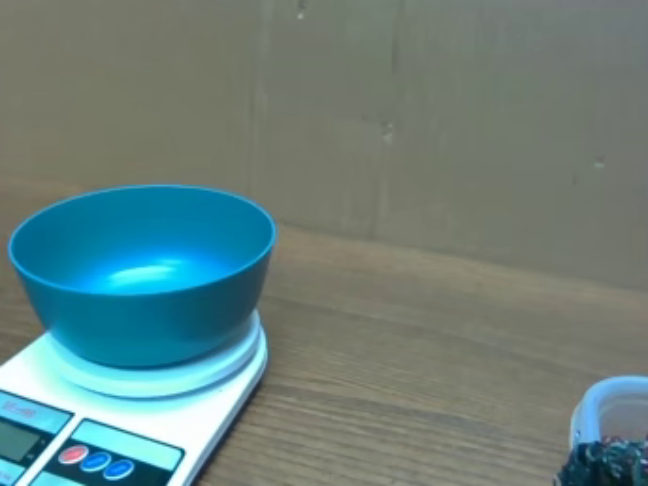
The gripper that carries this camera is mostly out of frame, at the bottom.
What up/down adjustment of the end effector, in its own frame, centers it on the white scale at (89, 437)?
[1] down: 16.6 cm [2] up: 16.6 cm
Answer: 1
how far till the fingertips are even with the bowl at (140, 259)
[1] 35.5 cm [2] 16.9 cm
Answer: 1
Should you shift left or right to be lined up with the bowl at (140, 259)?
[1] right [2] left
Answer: 2
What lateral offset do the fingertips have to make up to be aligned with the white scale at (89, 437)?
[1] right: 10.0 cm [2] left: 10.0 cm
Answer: 2
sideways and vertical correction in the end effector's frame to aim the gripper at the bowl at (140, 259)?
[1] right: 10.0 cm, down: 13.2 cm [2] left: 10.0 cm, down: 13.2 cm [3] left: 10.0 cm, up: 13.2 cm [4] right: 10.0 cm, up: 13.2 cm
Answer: 2
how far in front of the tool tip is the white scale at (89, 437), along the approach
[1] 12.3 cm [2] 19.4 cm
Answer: 2
